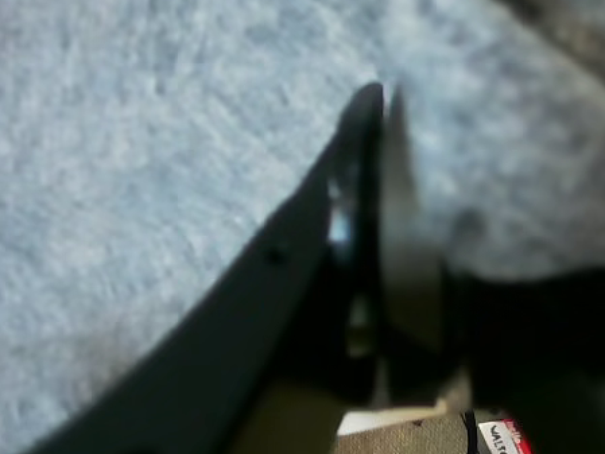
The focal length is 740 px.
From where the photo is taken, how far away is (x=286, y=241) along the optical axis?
88 mm

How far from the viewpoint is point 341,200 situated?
0.290 ft

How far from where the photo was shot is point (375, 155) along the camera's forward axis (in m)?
0.09

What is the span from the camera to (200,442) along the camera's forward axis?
6.2 cm

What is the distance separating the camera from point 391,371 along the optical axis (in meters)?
0.09
